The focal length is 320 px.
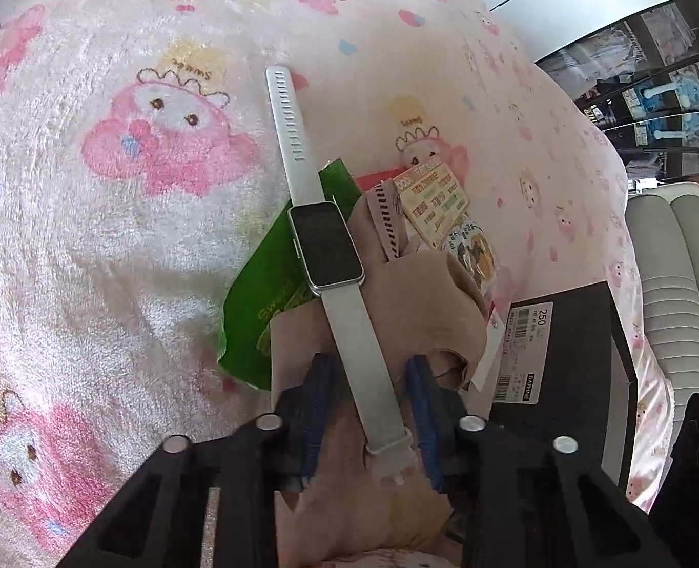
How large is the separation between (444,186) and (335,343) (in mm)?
173

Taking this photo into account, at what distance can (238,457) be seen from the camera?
2.53 inches

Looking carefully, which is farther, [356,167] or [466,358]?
[356,167]

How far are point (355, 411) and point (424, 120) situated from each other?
0.23 metres

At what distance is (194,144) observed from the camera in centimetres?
12.5

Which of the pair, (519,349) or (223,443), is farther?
(519,349)

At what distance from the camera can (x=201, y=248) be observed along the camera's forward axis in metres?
0.12

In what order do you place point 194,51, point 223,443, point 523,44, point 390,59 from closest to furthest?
point 223,443, point 194,51, point 390,59, point 523,44

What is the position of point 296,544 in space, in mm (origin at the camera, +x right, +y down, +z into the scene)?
(-29, 131, 117)

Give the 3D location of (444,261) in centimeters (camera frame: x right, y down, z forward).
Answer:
(4.4, -1.1, 14.1)

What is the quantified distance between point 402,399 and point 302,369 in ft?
0.13

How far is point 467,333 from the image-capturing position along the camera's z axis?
0.13m

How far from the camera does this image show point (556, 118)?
651 mm

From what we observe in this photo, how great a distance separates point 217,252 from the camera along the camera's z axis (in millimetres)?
129

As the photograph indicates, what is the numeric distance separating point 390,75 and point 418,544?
1.186 ft

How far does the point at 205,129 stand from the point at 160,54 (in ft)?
0.20

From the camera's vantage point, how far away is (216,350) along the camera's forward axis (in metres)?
0.13

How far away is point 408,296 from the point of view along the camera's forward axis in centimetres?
12.8

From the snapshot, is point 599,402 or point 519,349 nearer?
point 599,402

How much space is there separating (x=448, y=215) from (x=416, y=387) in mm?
160

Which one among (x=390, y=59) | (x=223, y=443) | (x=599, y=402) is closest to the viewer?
(x=223, y=443)

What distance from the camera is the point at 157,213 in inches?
4.41

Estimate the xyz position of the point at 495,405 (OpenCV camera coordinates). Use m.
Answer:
(0.125, 0.105, 0.236)
